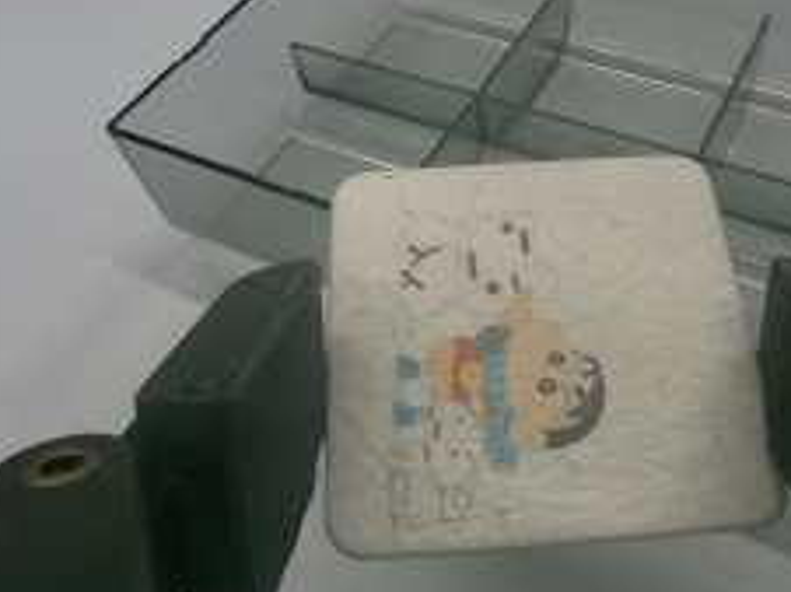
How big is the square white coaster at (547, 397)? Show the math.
Actual span ≈ 5.1 cm
Edges: (330, 368), (746, 338)
Span in the image = √((746 - 330)² + (368 - 338)²) = 417 px
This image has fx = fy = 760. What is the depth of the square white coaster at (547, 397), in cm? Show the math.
Depth = focal length × actual span / span in the image = 760 × 5.1 / 417 = 9.3 cm
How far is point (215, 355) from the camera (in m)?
0.072
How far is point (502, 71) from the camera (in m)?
0.203
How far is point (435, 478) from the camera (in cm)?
8.6
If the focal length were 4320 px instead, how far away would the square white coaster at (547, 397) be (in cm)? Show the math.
Depth = focal length × actual span / span in the image = 4320 × 5.1 / 417 = 52.8 cm
